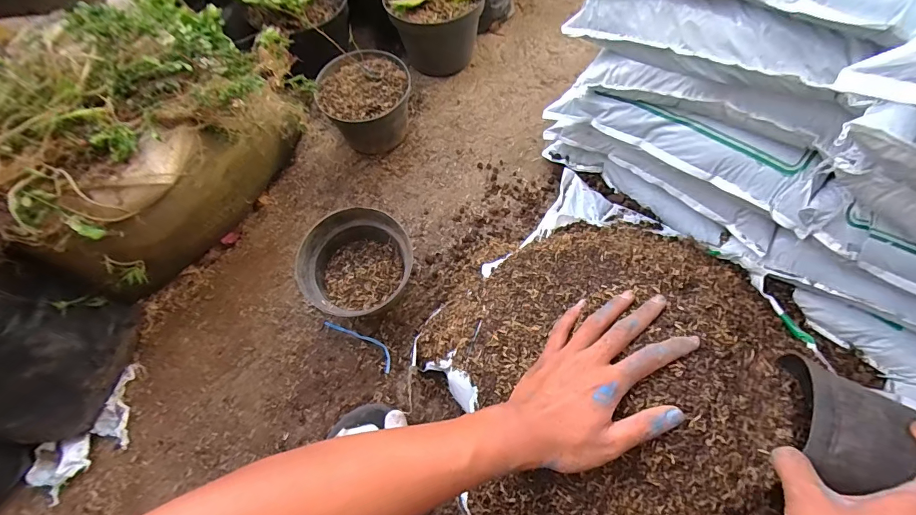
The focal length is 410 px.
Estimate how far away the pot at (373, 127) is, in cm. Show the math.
Edge pixels: (367, 49), (367, 155)
True size ~ 17.9 cm
Apparent size = 155 - 49 = 106 px
Distance = focal length * true size / apparent size = 410 * 17.9 / 106 = 69.2 cm
